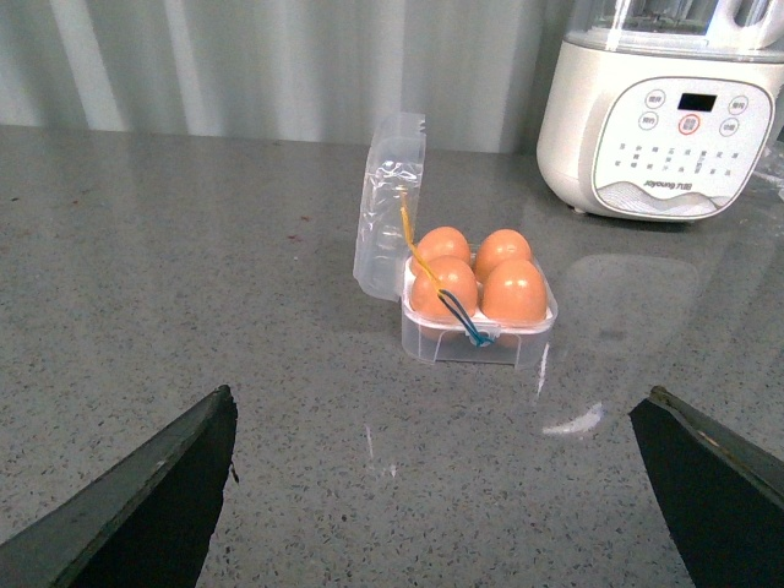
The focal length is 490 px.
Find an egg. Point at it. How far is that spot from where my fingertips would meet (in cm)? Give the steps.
Where the fingertips would meet: pixel (433, 404), depth ≈ 10.2 cm
Egg: pixel (516, 290), depth ≈ 30.1 cm
Ahead = object depth − fingertip depth = 30.1 − 10.2 = 19.9 cm
Right of the fingertips ≈ 6.8 cm
Down from the fingertips ≈ -2.8 cm
Straight-line distance = √(ahead² + right² + down²) = √(19.9² + 6.8² + (-2.8)²) = 21.2 cm
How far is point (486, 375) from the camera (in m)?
0.309
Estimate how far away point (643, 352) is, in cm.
33.7
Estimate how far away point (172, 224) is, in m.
0.478
